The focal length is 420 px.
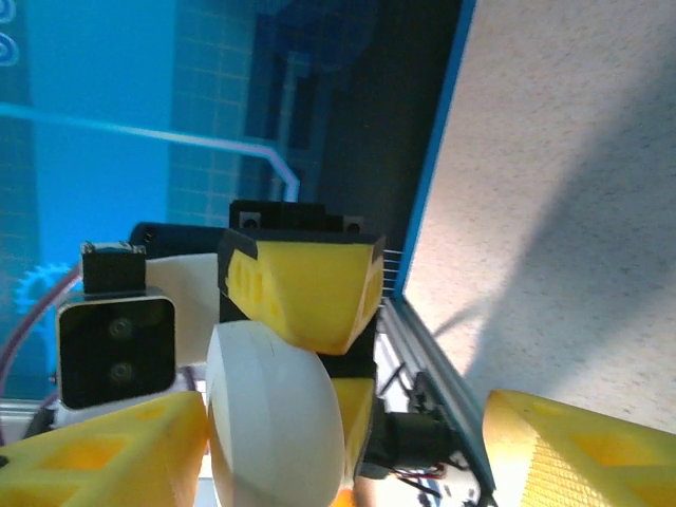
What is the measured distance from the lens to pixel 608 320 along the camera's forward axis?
29.0 centimetres

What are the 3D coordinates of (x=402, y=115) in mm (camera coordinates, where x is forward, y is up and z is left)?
(675, 232, -104)

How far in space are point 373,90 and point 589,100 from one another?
379 mm

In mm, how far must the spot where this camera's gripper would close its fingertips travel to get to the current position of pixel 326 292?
31

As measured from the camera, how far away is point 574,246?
1.091ft

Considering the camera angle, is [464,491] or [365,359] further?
[464,491]

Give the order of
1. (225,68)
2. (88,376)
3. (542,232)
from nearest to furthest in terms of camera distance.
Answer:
(88,376) → (542,232) → (225,68)

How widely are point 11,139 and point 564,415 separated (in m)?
0.774

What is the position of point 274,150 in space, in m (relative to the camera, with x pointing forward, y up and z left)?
(0.664, 0.172, 0.105)

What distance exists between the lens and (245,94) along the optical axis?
63.0 centimetres

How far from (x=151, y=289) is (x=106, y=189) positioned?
0.572 metres

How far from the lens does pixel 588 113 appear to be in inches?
13.15

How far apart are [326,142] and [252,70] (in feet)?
0.505

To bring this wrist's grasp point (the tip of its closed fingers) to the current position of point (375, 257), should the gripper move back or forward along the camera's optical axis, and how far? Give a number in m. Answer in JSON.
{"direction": "forward", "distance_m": 0.037}

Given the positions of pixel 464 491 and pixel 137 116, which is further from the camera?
pixel 137 116

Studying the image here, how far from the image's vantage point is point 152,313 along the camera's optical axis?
0.162 metres

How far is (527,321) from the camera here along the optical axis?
1.234 ft

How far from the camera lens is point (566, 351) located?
32.6cm

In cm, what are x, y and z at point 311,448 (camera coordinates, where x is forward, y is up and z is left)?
(8.0, -3.7, 0.6)

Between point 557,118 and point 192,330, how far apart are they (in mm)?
359

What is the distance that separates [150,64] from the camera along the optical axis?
1.962 ft

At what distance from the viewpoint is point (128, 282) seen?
0.165m

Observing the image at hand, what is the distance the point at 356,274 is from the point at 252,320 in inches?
1.24

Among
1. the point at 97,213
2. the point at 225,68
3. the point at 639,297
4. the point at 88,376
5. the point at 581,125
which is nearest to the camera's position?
the point at 88,376

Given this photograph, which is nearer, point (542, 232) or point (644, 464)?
point (644, 464)

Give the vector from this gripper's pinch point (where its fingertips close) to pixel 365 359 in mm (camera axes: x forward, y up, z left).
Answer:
(83, -9, -10)

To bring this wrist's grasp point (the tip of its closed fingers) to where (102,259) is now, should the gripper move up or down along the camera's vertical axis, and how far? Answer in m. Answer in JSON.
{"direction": "up", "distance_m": 0.034}
